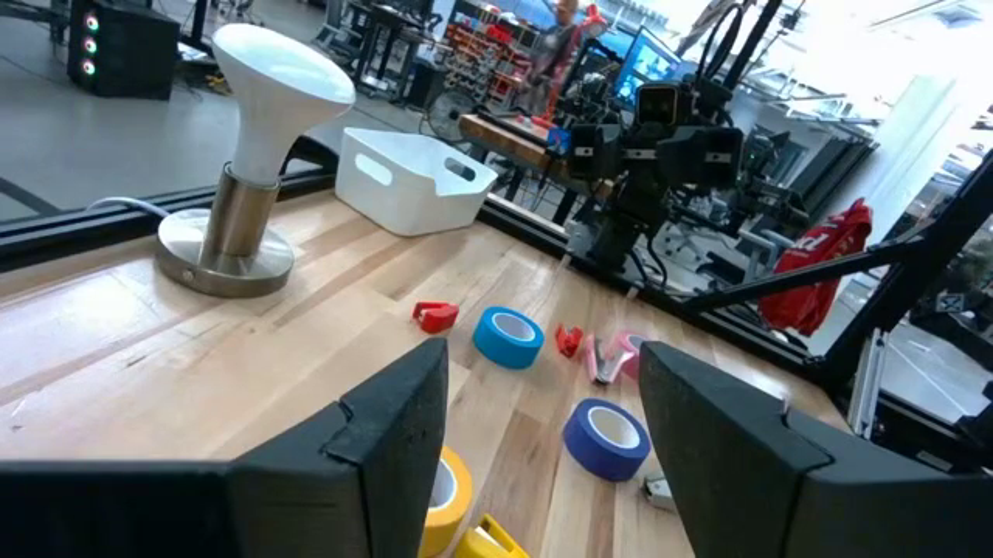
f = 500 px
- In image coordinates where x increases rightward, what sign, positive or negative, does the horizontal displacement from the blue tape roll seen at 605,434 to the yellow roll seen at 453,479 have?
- Negative.
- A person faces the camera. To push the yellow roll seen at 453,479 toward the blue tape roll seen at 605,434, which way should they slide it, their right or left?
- Left.
